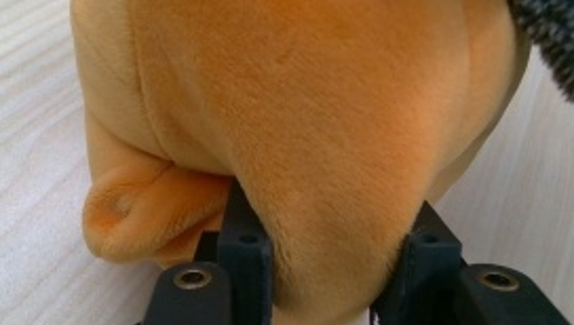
Input: What's the depth of the spot at (x=568, y=290) in this frame? Report lengths in centimeters. Reply in plain English.
Output: 18.7cm from the camera.
Input: Roughly how much farther back than the spot at (x=243, y=250) is the spot at (x=110, y=207)? Report lengths in centimeters. Reply in plain English.
Output: 2.8cm, approximately.
Input: How far does the camera sit from the soft orange plush toy near (x=296, y=91)? Report lengths in centimeters. Reply in plain English.
Output: The soft orange plush toy near (x=296, y=91) sits about 7.5cm away.
Input: How far back from the lens is the spot at (x=560, y=319)? Report lengths in centimeters. Reply in plain English.
Output: 6.3cm.
Input: Let me know the depth of the spot at (x=1, y=180). Report lengths in centimeters. Reply in plain English.
Output: 14.5cm.
Input: How far away from the viewer does the spot at (x=496, y=193) sit? Report lengths in centimeters. Reply in plain English.
Output: That's 21.1cm.
Input: Range to the spot at (x=340, y=205)? Report lengths in centimeters. Reply in plain English.
Output: Looks like 7.9cm.
